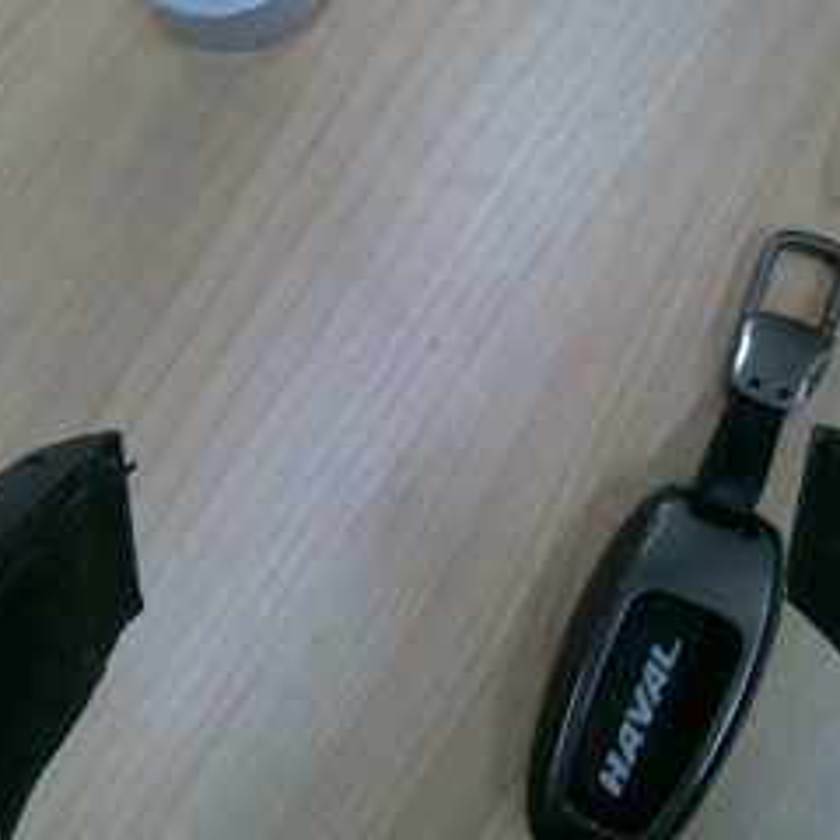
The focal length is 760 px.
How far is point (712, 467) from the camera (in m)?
0.17
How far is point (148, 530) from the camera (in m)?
0.20
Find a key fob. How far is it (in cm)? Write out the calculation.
Position in the image: (663, 656)
Edge pixels: (565, 643), (741, 713)
Span in pixels = sqrt((741 - 565)^2 + (713 - 643)^2) = 189 px
True span ≈ 3.9 cm
Depth = focal length * true span / span in pixels = 760 * 3.9 / 189 = 15.7 cm
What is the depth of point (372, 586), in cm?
19.1
